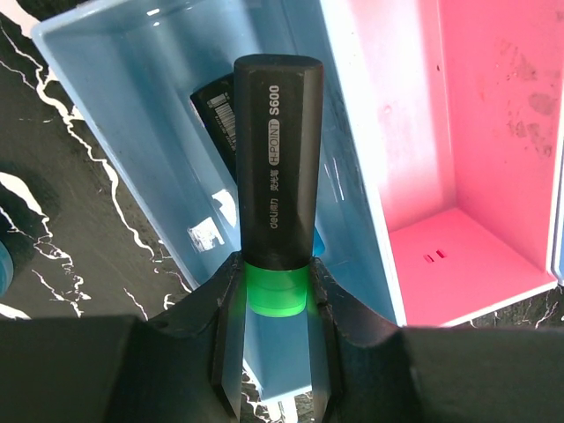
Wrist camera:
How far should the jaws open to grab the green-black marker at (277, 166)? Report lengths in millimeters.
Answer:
roughly 26 mm
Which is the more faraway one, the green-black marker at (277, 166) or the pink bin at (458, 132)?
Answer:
The pink bin.
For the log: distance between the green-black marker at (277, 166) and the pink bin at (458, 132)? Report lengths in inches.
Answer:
They're about 5.1 in apart.
